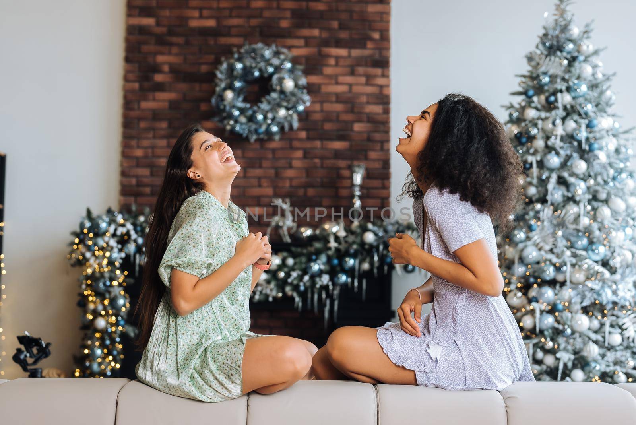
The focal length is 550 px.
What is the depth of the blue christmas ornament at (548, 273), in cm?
314.6
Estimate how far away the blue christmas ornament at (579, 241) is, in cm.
317.2
